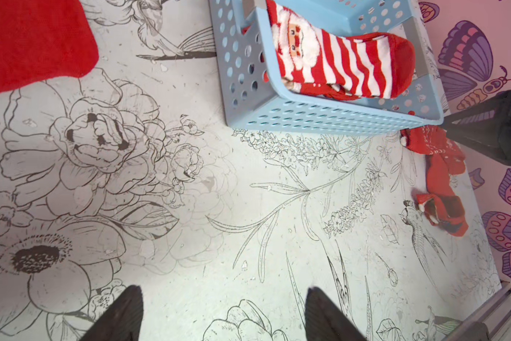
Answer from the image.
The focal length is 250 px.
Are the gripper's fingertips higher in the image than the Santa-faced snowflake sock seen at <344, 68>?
no
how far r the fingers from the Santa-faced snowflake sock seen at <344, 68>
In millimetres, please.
307mm
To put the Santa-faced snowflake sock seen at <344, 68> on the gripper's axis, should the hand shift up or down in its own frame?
up
